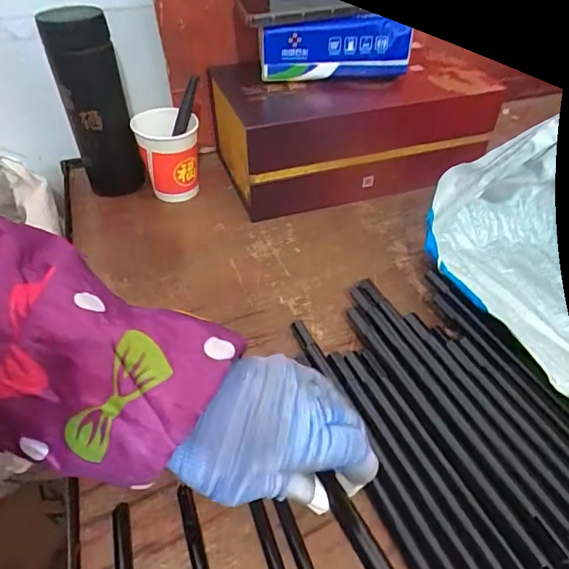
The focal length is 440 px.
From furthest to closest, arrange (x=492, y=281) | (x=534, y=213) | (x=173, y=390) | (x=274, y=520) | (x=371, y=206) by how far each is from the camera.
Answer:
1. (x=371, y=206)
2. (x=534, y=213)
3. (x=492, y=281)
4. (x=274, y=520)
5. (x=173, y=390)

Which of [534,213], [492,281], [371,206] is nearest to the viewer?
[492,281]

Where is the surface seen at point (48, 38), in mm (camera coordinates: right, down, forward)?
(-226, -236, 426)

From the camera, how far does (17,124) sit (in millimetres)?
526

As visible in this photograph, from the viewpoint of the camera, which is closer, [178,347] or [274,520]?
[178,347]

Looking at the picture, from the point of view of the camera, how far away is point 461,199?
42.4 centimetres

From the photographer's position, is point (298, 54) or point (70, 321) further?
point (298, 54)

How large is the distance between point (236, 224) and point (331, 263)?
0.391ft

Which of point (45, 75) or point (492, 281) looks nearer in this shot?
point (492, 281)

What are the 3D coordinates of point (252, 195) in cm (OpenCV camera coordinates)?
(-3.4, -9.6, 48.2)

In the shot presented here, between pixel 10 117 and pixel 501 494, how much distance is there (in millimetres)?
610

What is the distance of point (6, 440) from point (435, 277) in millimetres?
340

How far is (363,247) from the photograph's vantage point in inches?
18.45

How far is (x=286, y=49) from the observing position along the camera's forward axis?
48.1 centimetres

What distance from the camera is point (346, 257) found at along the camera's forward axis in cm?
46.0

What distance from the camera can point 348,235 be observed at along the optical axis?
0.483m

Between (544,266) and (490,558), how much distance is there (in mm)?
286

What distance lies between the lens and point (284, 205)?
503 millimetres

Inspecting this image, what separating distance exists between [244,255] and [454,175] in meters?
0.218

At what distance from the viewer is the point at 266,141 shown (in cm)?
46.4

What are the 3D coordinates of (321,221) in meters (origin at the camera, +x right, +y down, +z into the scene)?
(0.041, -0.071, 0.503)

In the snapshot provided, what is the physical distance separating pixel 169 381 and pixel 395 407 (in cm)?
18.0

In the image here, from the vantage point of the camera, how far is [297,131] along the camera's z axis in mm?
448
